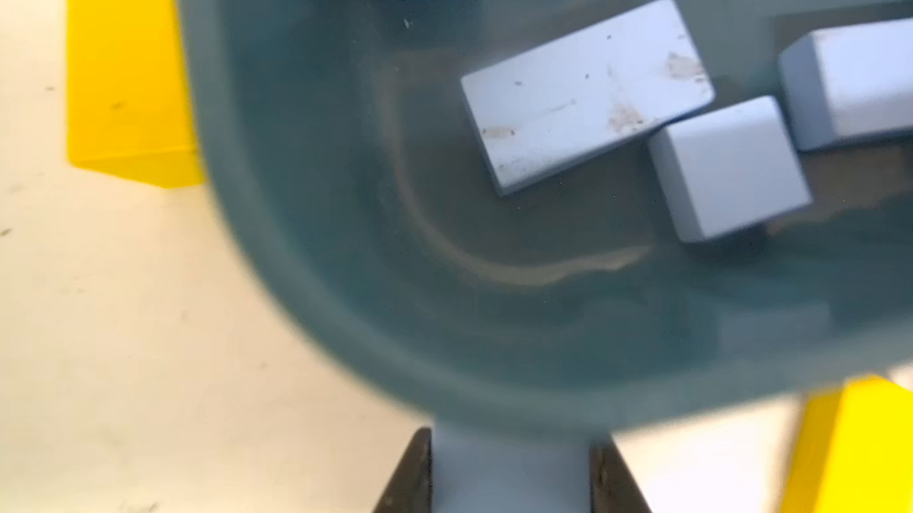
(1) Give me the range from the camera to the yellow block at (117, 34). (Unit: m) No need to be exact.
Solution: The camera is 0.10 m from the yellow block at (117, 34).
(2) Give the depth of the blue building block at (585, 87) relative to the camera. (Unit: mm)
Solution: I'd estimate 114 mm.
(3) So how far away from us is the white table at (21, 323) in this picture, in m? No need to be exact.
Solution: 0.11 m, roughly.
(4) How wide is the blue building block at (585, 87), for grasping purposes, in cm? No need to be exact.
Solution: I'd put it at 3 cm.
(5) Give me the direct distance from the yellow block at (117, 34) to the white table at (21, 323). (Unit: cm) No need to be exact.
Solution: They're about 8 cm apart.
